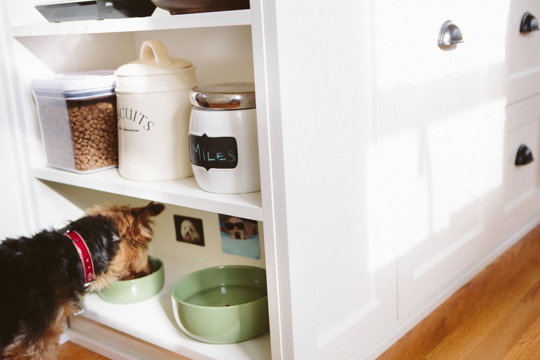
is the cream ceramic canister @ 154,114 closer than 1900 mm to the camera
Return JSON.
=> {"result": true}
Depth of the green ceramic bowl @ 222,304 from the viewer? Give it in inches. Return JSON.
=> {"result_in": 65.6}
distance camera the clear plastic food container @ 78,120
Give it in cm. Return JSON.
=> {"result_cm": 161.9}
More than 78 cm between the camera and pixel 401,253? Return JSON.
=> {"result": true}
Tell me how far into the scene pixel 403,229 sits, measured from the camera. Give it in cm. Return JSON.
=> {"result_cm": 158.4}
